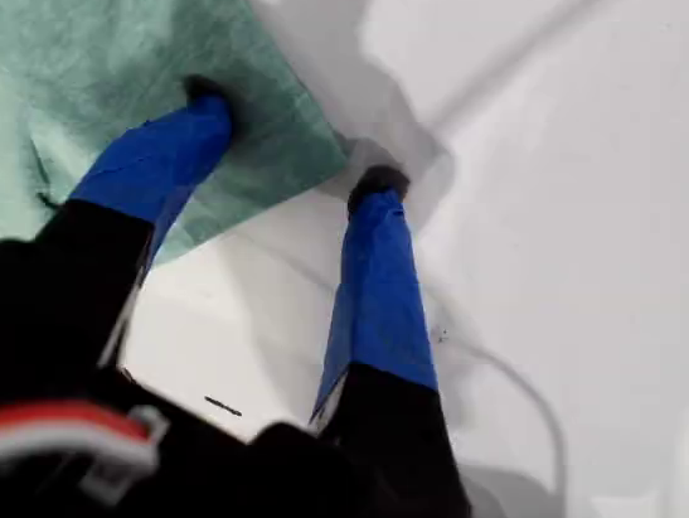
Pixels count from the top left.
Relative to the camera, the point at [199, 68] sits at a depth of 0.18 metres.
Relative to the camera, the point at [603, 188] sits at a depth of 0.16 metres.
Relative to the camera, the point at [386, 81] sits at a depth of 0.16 metres.
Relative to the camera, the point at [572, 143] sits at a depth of 0.15 metres.
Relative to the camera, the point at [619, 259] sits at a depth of 0.17 metres.
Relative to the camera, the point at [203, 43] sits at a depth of 0.17 metres.
